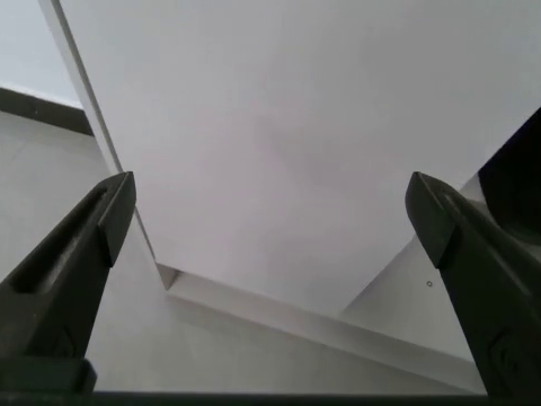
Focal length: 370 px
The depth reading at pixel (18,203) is 68 cm.
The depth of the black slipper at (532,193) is 34 cm.
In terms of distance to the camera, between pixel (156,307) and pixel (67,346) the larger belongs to pixel (156,307).
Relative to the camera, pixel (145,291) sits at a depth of 62 cm.
